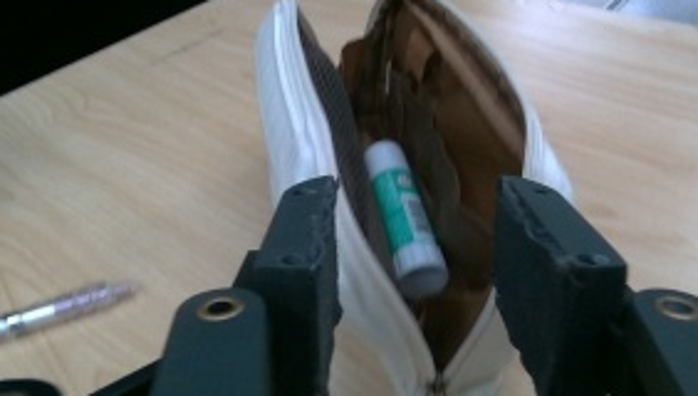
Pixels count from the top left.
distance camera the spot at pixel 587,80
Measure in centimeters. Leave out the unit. 38.1
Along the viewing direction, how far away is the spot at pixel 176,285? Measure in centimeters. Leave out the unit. 28.4
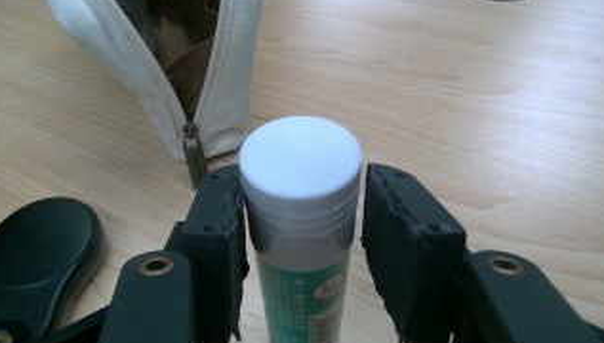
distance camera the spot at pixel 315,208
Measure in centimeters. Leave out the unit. 7.3
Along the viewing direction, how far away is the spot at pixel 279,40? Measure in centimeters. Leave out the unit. 32.7
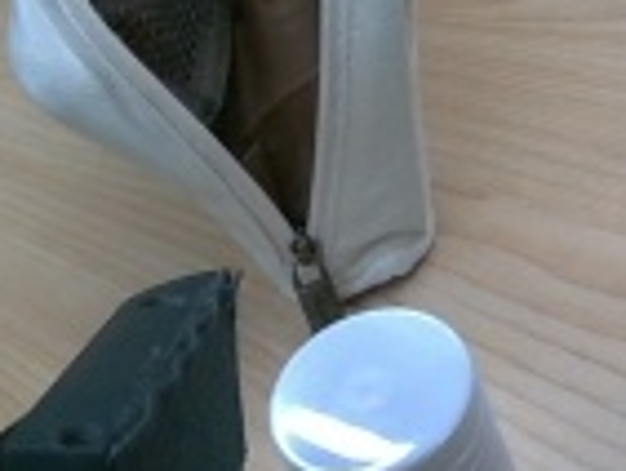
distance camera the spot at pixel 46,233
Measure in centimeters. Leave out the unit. 33.8
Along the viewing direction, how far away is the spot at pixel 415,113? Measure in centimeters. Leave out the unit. 23.2
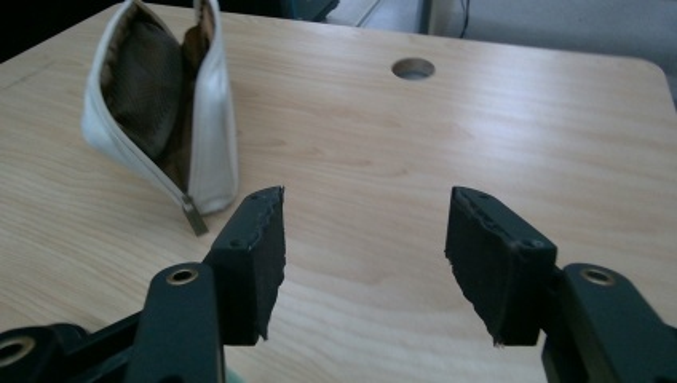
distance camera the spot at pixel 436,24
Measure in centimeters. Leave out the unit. 157.5
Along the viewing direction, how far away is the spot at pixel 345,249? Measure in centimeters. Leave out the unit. 25.2
